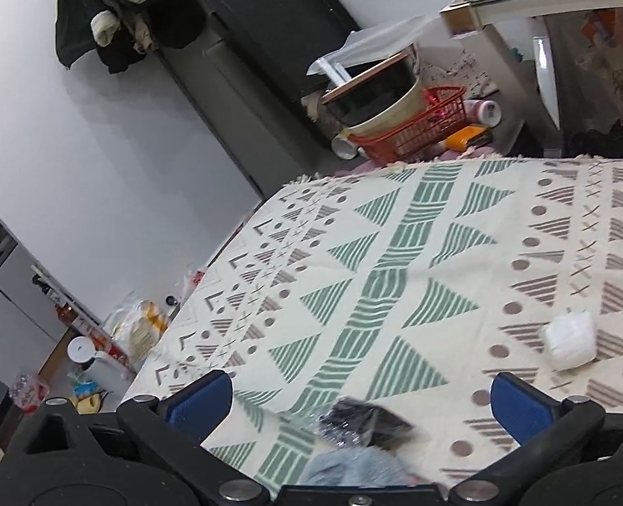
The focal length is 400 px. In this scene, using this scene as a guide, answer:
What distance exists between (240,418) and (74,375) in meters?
1.715

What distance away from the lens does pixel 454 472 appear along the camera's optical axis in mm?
265

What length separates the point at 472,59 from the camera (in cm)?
85.8

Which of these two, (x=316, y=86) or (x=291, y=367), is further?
(x=316, y=86)

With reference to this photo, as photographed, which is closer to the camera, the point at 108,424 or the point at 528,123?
the point at 108,424

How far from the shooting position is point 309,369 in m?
0.450

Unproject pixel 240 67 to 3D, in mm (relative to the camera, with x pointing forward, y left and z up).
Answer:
(837, 168, 416)

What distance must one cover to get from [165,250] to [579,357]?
5.316 feet

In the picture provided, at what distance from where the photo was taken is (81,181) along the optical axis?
1383mm

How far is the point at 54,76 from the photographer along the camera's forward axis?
1.236 meters

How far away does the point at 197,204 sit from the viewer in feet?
5.743

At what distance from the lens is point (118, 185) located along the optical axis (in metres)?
1.495

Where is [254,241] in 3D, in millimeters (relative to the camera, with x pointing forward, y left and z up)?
(744, 106, 21)

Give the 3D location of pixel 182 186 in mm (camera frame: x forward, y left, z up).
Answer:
(1694, 567, 293)

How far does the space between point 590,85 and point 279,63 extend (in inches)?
25.95

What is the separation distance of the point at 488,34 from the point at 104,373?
1.718m

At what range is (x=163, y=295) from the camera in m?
1.638

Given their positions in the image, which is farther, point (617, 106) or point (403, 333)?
point (617, 106)

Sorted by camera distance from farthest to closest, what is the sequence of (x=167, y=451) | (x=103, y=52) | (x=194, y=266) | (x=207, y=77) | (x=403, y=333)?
1. (x=194, y=266)
2. (x=207, y=77)
3. (x=103, y=52)
4. (x=403, y=333)
5. (x=167, y=451)

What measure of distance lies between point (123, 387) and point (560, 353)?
1714mm

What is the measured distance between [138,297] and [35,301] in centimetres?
145.0

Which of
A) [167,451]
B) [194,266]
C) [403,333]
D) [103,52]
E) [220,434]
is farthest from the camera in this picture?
[194,266]

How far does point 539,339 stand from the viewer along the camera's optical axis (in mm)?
310
